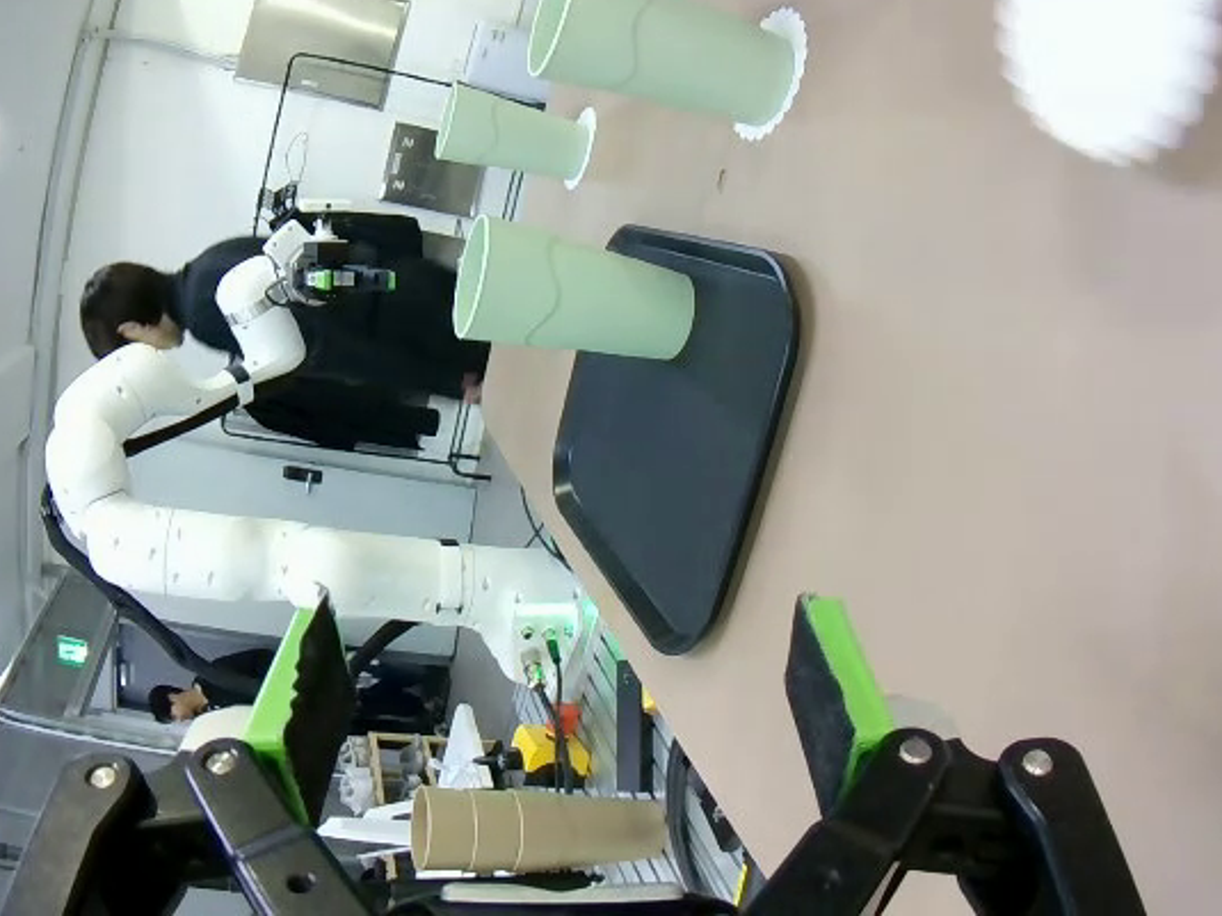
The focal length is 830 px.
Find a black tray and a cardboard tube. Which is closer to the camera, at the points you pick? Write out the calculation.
Black tray: at (665, 442), depth ≈ 59.1 cm
Cardboard tube: at (462, 830), depth ≈ 69.3 cm
Comparison: 59.1 < 69.3
Answer: black tray
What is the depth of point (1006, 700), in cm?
27.2
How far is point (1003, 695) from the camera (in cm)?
27.3
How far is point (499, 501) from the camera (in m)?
4.148
